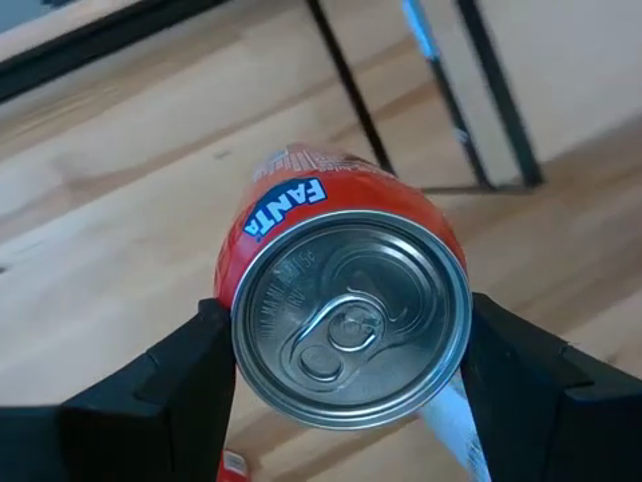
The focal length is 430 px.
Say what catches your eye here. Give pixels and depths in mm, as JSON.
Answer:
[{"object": "orange Fanta can", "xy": [344, 315], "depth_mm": 94}]

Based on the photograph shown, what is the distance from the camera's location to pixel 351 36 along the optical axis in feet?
1.22

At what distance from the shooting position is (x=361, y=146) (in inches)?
15.02

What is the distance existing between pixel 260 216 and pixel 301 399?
0.04 metres

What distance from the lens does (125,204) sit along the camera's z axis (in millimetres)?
345

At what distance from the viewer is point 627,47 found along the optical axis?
0.43 m

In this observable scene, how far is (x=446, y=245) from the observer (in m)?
0.09

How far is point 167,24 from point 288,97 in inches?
4.30

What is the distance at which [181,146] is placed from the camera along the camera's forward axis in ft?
1.15

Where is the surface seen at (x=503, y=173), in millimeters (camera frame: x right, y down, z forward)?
(100, -37, 243)

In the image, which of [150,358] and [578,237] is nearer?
[150,358]

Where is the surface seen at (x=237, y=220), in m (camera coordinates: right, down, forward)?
(-0.020, -0.005, 0.104)

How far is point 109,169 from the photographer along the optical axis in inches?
13.39

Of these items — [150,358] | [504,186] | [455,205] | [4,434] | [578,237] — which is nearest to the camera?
[4,434]

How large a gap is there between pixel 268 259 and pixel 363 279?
0.81 inches

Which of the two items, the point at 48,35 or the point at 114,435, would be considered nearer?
the point at 114,435

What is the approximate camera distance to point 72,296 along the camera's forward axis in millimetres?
344

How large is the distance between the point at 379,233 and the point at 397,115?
1.048 ft
